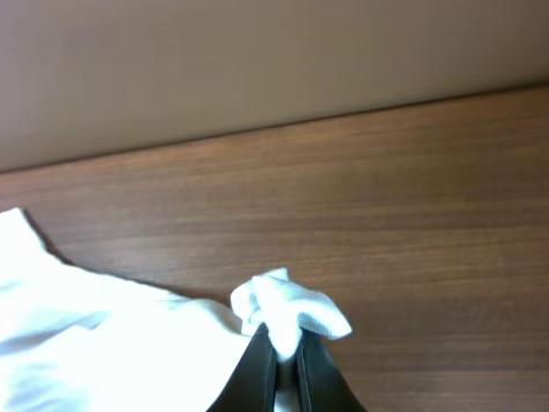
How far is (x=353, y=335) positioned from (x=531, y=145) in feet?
0.793

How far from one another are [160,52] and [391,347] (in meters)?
0.297

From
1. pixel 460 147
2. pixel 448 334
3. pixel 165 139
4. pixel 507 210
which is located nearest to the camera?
pixel 448 334

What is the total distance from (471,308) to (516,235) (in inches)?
3.03

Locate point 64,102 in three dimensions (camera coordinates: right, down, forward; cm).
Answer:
(-18.2, -9.0, 33.0)

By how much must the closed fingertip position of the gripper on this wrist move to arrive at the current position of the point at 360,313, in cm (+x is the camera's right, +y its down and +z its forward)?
(7.1, 5.9, 22.5)

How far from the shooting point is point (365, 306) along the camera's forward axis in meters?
0.321

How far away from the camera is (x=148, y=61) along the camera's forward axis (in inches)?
11.27

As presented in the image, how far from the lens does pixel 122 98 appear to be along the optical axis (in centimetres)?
32.9

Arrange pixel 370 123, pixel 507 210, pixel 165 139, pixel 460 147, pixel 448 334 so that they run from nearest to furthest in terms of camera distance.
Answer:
pixel 448 334
pixel 507 210
pixel 460 147
pixel 370 123
pixel 165 139

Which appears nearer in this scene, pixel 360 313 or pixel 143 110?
pixel 360 313

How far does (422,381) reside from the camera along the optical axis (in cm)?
29.4

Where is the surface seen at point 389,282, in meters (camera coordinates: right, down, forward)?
(0.102, 0.067, 0.323)

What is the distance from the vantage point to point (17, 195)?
1.420ft

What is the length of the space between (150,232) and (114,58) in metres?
0.172

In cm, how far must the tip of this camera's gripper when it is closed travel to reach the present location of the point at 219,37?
23.5

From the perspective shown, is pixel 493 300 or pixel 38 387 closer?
pixel 493 300

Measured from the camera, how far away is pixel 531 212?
1.037 ft

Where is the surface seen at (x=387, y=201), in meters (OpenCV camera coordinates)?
(0.107, -0.004, 0.346)

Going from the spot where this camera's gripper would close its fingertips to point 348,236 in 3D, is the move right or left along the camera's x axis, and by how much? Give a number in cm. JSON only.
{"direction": "right", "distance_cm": 6.4}

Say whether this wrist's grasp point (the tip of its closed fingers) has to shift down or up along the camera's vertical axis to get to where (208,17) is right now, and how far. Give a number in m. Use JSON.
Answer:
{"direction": "up", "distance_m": 0.160}

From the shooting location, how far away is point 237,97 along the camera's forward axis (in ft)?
1.113

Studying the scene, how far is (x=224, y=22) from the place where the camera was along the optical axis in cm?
25.2

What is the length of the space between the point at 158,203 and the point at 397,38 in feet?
0.901

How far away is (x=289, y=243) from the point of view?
0.352m

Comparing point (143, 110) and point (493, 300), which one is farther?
point (143, 110)

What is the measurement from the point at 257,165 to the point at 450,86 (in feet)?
0.661
